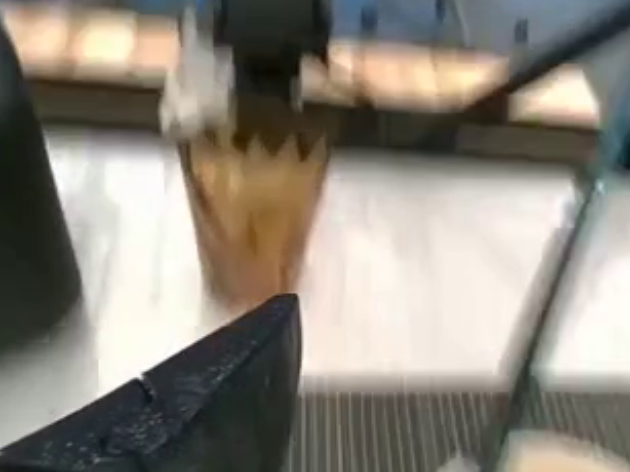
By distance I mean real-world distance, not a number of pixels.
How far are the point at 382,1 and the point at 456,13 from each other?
10.60 inches

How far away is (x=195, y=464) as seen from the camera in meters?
0.07

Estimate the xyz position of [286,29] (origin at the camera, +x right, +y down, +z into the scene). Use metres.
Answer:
(-0.019, -0.150, 0.486)

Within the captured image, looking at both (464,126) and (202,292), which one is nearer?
(202,292)

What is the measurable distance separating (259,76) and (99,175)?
0.14 meters

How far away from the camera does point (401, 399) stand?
42.6 cm

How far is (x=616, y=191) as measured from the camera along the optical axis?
1.987ft

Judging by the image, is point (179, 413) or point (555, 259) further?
point (555, 259)

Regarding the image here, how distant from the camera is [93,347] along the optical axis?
43.2 cm

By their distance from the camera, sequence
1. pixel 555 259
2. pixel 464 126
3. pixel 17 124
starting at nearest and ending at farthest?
pixel 17 124
pixel 555 259
pixel 464 126

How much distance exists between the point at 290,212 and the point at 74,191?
7.28 inches

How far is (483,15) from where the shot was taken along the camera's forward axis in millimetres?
2328

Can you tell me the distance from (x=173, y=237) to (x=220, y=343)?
421 millimetres

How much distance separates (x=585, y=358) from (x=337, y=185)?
0.24 metres

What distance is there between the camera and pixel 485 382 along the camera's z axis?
44.1 centimetres

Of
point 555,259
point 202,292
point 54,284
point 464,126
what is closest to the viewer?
point 54,284

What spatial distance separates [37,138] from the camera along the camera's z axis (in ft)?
1.15

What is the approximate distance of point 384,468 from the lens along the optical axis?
1.290 ft

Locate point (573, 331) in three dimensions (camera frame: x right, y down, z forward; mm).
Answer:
(195, 73, 481)

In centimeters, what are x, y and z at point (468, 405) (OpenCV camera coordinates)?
(10.1, 11.1, 42.8)

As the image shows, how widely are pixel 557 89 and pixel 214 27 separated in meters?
0.41

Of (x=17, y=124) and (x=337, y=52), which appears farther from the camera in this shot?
(x=337, y=52)

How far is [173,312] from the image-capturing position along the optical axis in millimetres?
454
